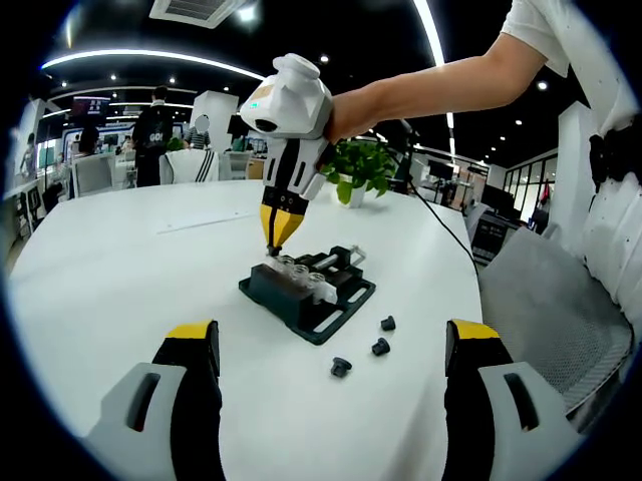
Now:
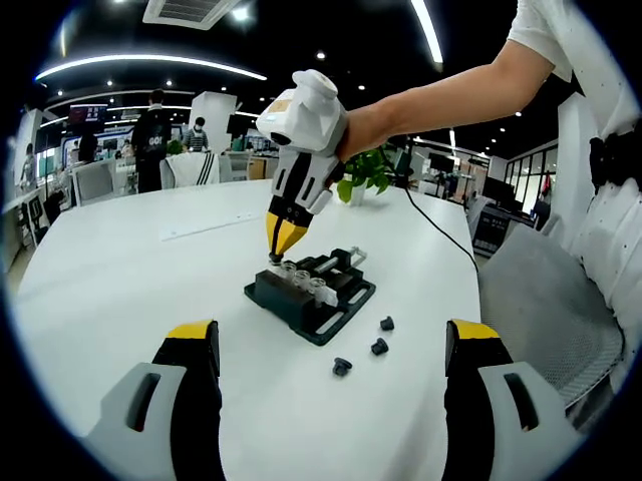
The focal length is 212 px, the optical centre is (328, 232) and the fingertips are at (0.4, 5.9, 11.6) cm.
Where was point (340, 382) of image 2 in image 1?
[339, 383]
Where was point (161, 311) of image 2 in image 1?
[153, 302]
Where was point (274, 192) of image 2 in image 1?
[266, 183]
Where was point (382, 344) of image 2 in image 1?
[384, 344]
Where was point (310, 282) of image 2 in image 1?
[308, 276]
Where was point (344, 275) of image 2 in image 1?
[343, 272]
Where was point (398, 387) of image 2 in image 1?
[400, 388]
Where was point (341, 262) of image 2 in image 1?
[341, 259]
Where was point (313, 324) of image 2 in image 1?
[311, 321]
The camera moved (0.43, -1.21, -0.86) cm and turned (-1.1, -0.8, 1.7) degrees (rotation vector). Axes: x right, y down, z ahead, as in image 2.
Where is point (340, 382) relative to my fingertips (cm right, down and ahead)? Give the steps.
In image 1: (339, 383)
Lens distortion: too large to triangulate
Depth by eye ≈ 16.3 cm
Right of the camera ≈ 1.2 cm
Down from the camera ≈ 14.3 cm
Offset = (right, down, depth) − fingertips = (1.2, 14.3, 16.3) − (0.4, 5.9, 11.6) = (0.8, 8.4, 4.7) cm
Between the fingers? no
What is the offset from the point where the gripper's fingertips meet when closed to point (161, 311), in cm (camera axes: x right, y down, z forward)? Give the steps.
In image 1: (153, 302)
Lens distortion: too large to triangulate
Depth by eye ≈ 19.3 cm
Right of the camera ≈ -21.3 cm
Down from the camera ≈ 10.1 cm
Offset = (right, down, depth) − fingertips = (-21.3, 10.1, 19.3) − (0.4, 5.9, 11.6) = (-21.7, 4.2, 7.7) cm
Between the fingers? no
